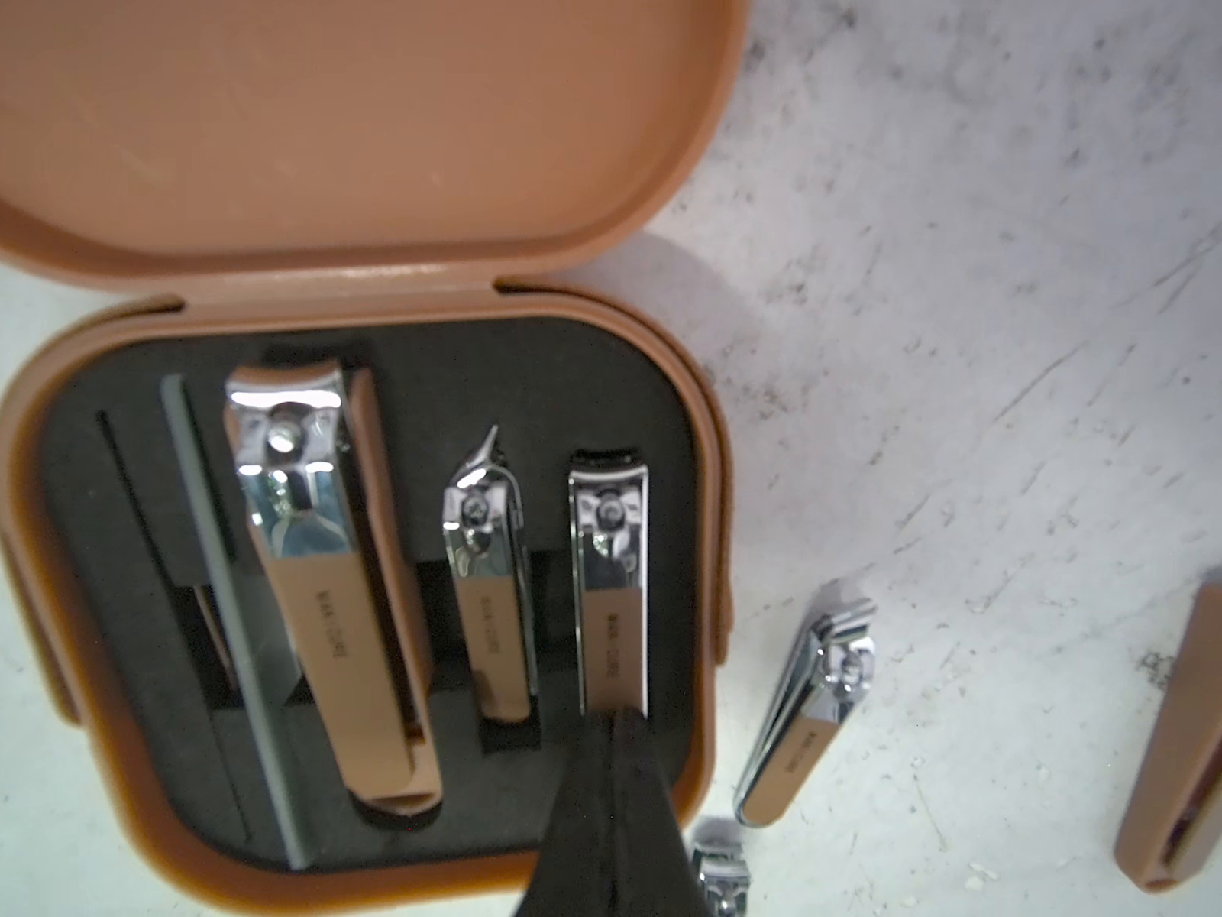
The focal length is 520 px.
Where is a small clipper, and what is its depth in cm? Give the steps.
Pixel: (608, 571)
Edges: (574, 583), (648, 583)
Size in the image = 648 - 574 = 74 px
Real size: about 1.2 cm
Depth = focal length * real size / size in the image = 520 * 1.2 / 74 = 8.4 cm
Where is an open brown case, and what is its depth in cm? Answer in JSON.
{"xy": [12, 515], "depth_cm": 7.5}
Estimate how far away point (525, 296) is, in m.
0.073
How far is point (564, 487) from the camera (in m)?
0.085
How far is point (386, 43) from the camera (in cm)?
6.2
